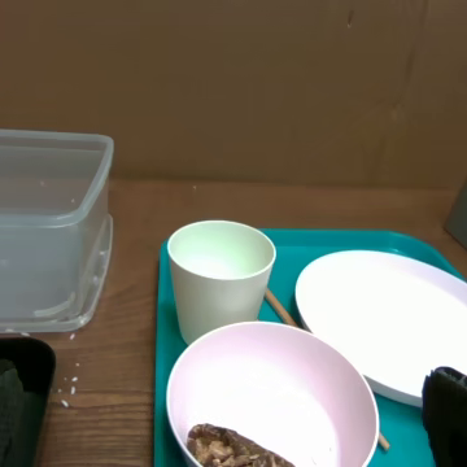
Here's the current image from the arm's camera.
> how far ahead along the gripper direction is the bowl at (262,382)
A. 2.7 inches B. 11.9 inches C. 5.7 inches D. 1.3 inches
C
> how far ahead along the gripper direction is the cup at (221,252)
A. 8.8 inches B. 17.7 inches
A
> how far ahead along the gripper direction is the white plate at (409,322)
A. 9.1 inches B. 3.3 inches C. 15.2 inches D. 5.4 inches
A
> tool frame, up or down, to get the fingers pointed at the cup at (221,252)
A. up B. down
B
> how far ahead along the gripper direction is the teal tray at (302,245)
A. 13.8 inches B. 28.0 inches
A
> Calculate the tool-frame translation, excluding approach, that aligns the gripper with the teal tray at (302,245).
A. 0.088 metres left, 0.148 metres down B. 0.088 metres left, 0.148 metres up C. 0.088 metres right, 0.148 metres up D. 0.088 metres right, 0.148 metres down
D
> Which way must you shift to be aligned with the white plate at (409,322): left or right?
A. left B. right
B
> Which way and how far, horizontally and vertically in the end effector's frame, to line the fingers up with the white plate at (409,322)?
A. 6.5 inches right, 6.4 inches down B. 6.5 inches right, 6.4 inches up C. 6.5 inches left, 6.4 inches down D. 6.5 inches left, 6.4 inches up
A
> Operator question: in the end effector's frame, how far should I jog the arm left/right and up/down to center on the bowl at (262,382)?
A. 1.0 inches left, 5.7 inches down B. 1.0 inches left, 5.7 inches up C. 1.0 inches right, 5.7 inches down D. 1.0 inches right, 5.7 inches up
C
